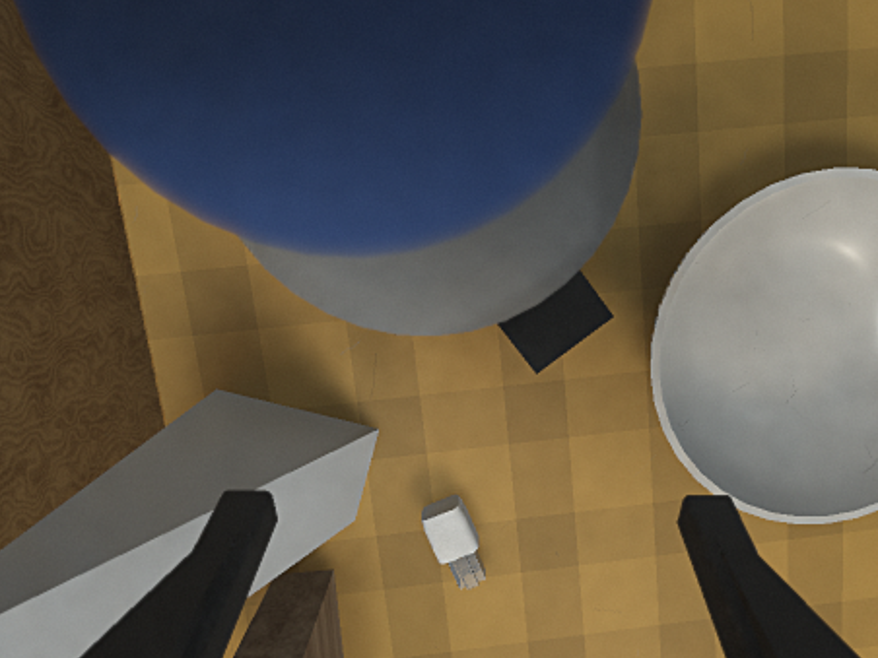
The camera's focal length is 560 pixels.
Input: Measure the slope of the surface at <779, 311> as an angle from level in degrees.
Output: 0°
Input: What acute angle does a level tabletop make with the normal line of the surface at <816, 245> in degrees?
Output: 61°
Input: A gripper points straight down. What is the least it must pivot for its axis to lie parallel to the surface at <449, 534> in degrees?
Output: 89°
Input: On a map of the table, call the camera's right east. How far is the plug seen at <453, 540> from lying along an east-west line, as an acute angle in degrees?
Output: 67°
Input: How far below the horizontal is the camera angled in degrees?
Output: 77°
